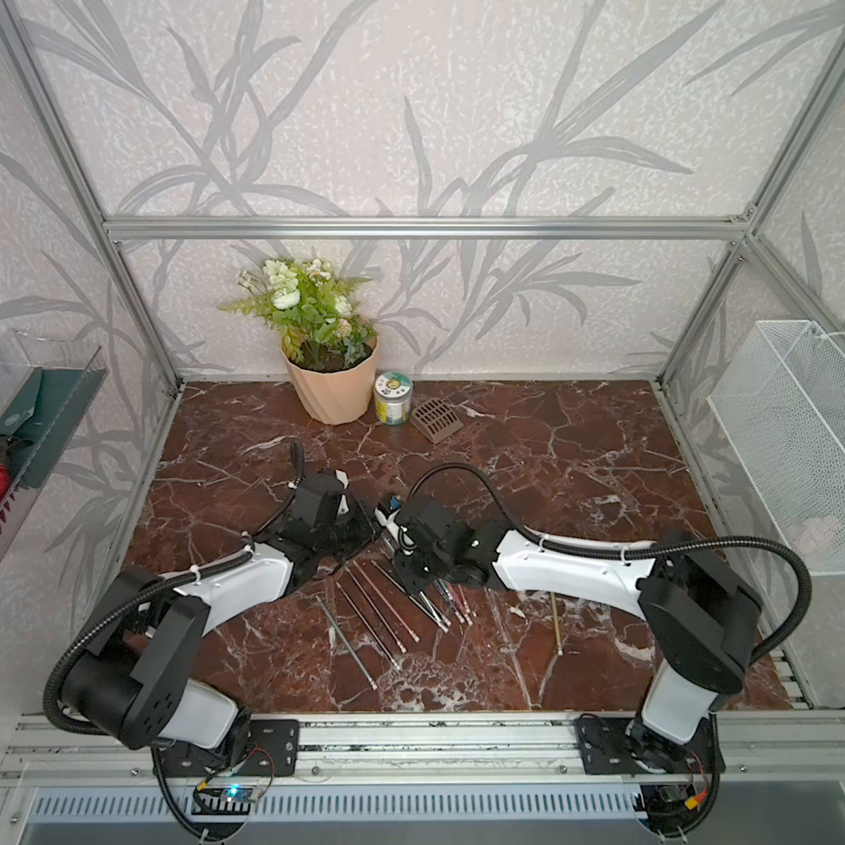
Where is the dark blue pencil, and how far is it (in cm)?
(365, 623), 86.6 cm
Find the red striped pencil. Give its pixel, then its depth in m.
(386, 603), 0.887 m
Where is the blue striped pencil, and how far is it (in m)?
(384, 624), 0.865 m
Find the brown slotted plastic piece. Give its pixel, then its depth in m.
(436, 420), 1.124 m
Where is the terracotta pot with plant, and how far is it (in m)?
(329, 351), 1.059 m
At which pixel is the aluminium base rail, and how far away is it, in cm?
(748, 745), 76.4 cm
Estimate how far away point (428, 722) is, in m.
0.78
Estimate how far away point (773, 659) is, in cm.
84.6
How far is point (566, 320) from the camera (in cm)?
115.8
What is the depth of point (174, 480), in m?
1.06
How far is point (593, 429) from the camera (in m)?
1.15
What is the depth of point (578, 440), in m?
1.12
